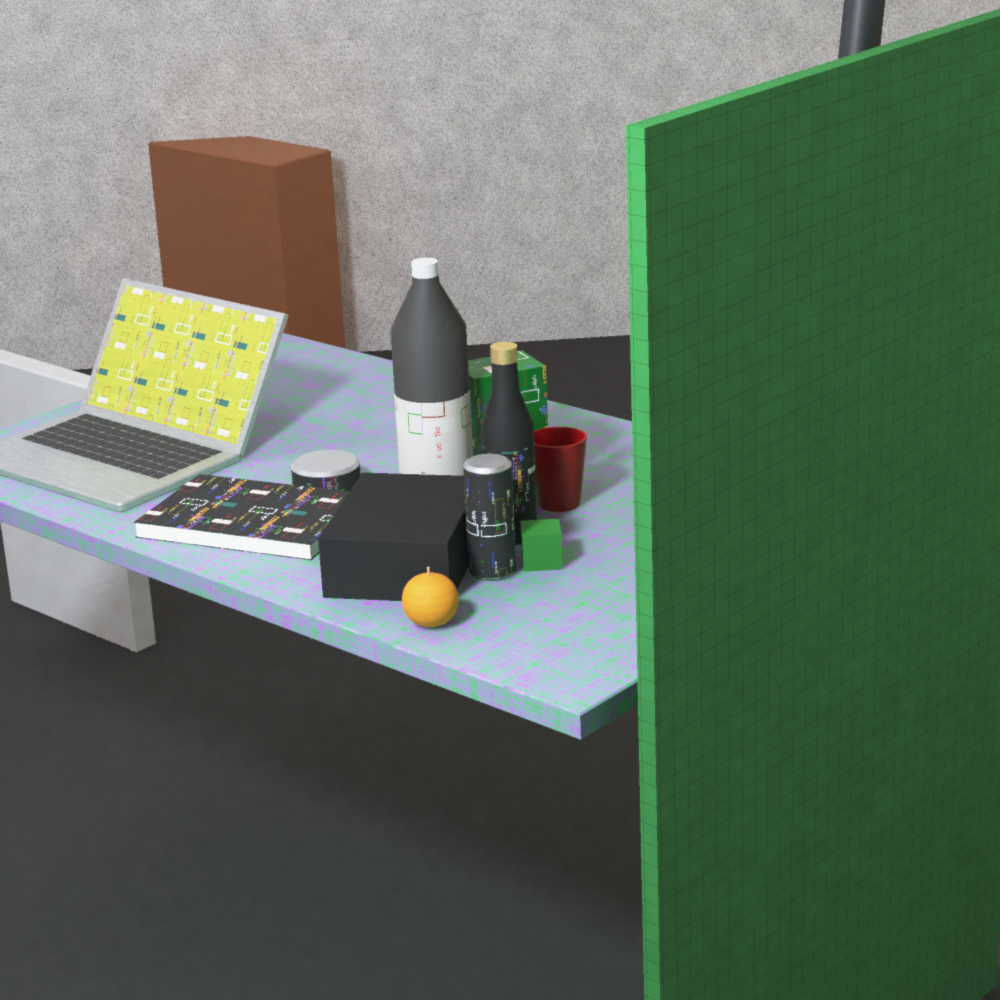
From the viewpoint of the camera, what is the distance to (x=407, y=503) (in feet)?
7.991

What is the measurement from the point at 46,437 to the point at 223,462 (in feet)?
0.880

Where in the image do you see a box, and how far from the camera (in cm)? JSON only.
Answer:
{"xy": [394, 535], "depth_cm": 235.3}

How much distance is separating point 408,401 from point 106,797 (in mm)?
1089

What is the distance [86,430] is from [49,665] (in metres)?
0.953

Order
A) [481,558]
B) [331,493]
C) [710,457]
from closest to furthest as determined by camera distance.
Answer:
1. [710,457]
2. [481,558]
3. [331,493]

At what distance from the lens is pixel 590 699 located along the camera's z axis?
213.5cm

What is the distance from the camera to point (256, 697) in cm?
357.6

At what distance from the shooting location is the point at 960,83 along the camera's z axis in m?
2.187

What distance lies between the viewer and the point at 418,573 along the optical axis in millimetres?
2348

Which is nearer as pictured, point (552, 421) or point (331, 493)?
point (331, 493)

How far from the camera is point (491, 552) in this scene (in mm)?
2387

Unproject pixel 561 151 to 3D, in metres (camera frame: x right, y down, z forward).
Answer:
(0.144, -0.815, 5.075)

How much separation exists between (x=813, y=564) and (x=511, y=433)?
42.3 cm

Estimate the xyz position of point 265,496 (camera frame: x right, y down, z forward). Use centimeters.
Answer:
(-28.2, -0.4, 261.2)

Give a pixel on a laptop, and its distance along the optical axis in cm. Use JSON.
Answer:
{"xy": [155, 400], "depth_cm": 287.8}

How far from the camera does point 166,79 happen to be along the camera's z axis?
494.9cm

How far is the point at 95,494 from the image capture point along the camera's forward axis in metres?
2.663

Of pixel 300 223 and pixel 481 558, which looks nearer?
pixel 481 558
